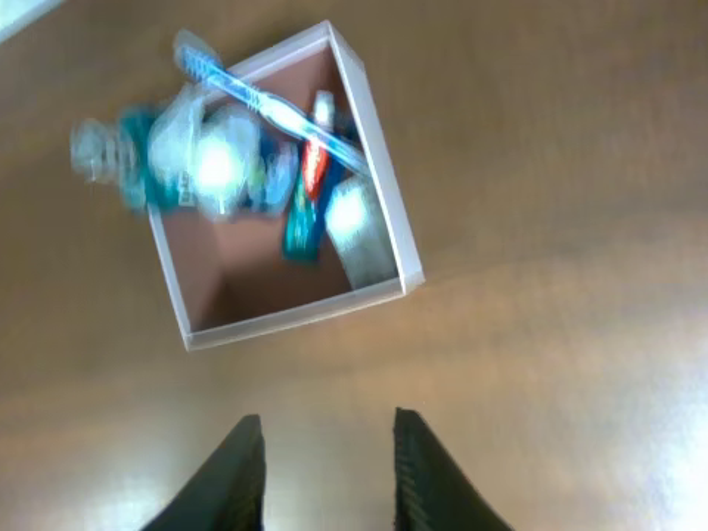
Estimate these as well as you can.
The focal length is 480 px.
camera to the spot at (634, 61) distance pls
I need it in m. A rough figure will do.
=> 0.37 metres
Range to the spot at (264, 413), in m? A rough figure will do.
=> 0.48 metres
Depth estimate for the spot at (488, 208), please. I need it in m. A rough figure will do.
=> 0.40 metres
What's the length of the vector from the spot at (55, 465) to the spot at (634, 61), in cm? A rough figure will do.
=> 73 centimetres
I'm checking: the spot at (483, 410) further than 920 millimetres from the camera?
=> No
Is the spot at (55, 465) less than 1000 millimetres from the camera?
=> Yes
